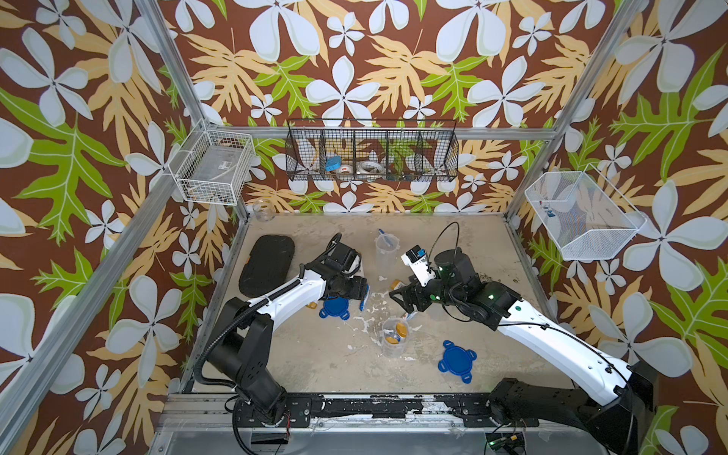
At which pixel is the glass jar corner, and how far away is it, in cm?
(264, 209), 124.7 cm
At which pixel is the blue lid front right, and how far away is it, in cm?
(458, 360), 84.0 cm
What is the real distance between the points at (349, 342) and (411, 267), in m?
0.378
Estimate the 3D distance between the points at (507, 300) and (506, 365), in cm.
44.6
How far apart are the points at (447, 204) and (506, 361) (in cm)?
66.5
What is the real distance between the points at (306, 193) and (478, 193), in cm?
73.6
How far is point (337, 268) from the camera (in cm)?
70.5
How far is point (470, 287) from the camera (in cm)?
56.6
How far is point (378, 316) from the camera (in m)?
0.936
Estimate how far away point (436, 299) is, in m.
0.634
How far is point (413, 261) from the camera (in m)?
0.657
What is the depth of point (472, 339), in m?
0.891
